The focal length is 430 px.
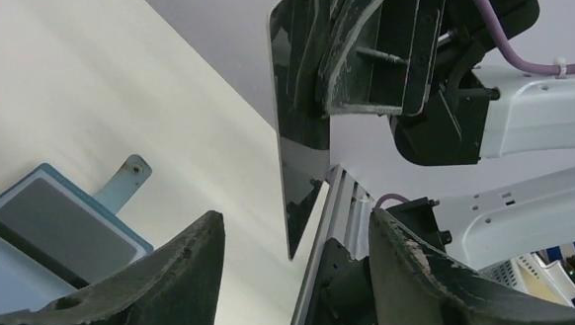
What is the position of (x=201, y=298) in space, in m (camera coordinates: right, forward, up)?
(-0.023, 0.112, -0.036)

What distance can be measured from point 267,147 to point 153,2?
304mm

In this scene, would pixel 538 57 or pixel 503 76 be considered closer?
pixel 503 76

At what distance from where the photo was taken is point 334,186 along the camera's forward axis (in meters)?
0.667

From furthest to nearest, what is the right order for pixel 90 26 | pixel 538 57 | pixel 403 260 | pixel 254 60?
pixel 254 60 → pixel 538 57 → pixel 90 26 → pixel 403 260

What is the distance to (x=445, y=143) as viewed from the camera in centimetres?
29.8

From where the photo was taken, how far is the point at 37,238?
27.4cm

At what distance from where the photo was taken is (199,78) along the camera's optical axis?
573mm

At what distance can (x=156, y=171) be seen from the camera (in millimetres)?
404

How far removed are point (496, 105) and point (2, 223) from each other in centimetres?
33.4

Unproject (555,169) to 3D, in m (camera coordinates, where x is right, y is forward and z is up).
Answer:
(0.423, 0.655, -0.011)

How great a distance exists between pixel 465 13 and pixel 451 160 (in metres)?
0.101

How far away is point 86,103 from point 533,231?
41.4cm

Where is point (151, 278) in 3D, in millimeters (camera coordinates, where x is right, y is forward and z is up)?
(-27, 87, -23)

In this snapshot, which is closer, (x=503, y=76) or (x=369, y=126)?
(x=503, y=76)

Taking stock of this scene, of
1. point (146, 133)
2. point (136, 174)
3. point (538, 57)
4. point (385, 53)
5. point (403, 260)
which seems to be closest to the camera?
point (403, 260)

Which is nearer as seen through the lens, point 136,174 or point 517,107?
point 517,107

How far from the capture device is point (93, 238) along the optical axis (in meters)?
0.303

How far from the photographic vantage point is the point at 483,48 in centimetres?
28.1

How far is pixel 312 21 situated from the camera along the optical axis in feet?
0.428

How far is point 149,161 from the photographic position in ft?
1.331

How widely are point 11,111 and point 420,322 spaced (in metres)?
0.351

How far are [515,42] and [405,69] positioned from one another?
0.474m
